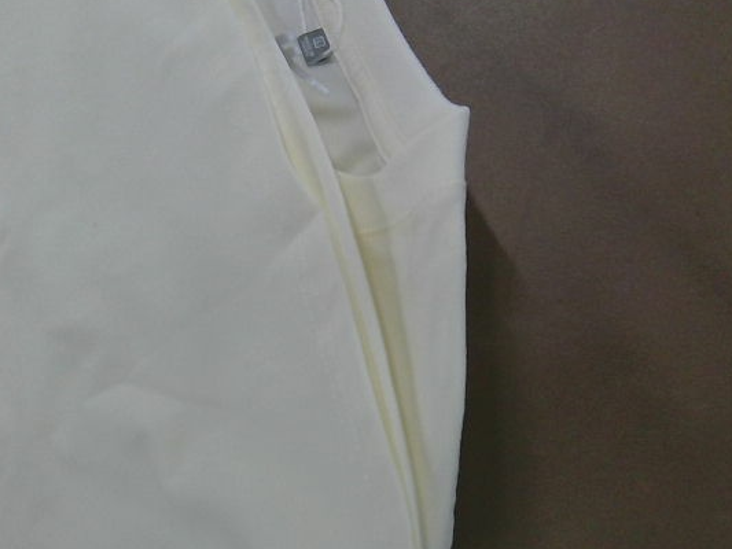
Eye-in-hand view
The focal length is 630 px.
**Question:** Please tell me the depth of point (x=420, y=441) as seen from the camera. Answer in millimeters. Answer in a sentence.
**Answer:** The distance from the camera to point (x=420, y=441) is 184mm.

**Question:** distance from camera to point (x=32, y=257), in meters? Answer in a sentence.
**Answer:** The camera sees point (x=32, y=257) at a depth of 0.286m.

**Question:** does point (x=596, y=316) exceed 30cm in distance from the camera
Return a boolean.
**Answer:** false

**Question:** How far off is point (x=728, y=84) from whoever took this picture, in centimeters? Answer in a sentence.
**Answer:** Point (x=728, y=84) has a depth from the camera of 21.0cm.

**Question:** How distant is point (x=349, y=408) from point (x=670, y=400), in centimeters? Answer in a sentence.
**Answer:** Taking depth into account, point (x=670, y=400) and point (x=349, y=408) are 10.3cm apart.

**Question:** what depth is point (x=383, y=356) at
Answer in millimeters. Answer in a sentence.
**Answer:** In camera coordinates, point (x=383, y=356) has a depth of 198mm.

